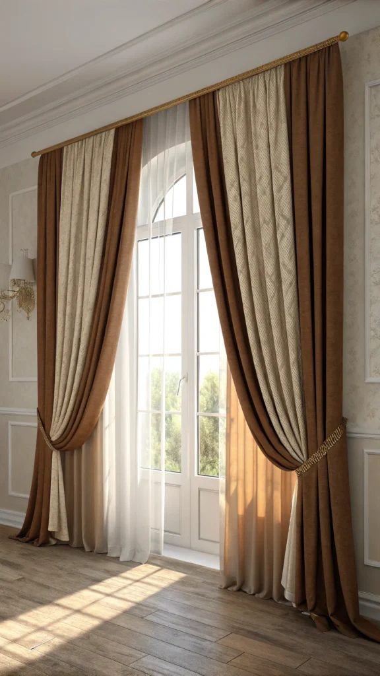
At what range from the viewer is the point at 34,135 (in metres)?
4.80

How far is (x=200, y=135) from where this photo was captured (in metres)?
3.51

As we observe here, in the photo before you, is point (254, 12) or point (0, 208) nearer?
point (254, 12)

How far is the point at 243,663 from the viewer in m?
2.48

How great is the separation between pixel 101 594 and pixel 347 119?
2860 mm

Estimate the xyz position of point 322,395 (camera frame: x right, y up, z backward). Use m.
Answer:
(0.66, -0.29, -2.92)

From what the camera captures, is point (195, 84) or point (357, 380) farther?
point (195, 84)

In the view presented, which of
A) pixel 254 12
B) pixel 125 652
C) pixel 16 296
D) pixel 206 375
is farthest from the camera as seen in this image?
pixel 16 296

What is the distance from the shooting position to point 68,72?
156 inches

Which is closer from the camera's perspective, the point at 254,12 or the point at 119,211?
the point at 254,12

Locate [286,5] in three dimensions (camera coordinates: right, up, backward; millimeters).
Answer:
(511, 1758, -3119)

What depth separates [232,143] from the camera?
3.34 metres

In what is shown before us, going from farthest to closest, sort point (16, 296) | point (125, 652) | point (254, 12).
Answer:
point (16, 296) → point (254, 12) → point (125, 652)

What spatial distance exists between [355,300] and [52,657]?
7.13 feet

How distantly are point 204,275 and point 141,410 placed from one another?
0.99 m

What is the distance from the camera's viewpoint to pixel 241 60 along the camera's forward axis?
11.3ft

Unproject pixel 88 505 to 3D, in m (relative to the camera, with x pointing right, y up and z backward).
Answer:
(-0.71, -1.17, -4.12)

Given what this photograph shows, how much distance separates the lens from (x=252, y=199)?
3.26 metres

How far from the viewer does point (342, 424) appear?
291 cm

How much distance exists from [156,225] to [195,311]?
2.08 feet

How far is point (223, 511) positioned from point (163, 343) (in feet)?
3.68

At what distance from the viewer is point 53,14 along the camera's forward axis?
330cm

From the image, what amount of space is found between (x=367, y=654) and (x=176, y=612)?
0.95 metres
